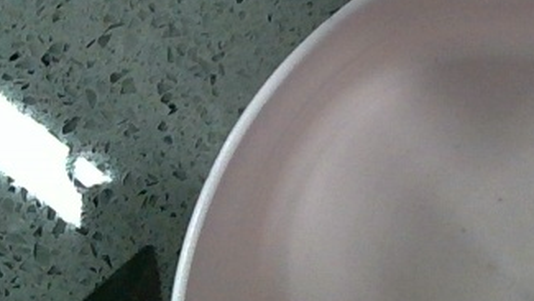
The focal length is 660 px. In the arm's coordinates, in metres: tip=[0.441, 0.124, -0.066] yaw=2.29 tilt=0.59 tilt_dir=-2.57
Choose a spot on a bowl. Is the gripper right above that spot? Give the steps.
Bowl: at (271, 96)
Where the gripper would land: (330, 238)
Gap right in the image ~ -0.014 m
Gap up in the image ~ 0.025 m
Image right, in the arm's axes = (cos(yaw), sin(yaw)) = (cos(2.29), sin(2.29)) = (-0.659, 0.752)
Image up, in the arm's axes = (-sin(yaw), cos(yaw)) = (-0.752, -0.659)
Move = gap right * image right + gap up * image up = -0.014 * (-0.659, 0.752) + 0.025 * (-0.752, -0.659) = (-0.010, -0.027) m
Goal = tip + move = (0.441, 0.124) + (-0.010, -0.027) = (0.431, 0.097) m
Length of the move = sqrt((-0.010)**2 + (-0.027)**2) = 0.029 m
Lined up (within 0.02 m)? 0.029 >= 0.02, so no
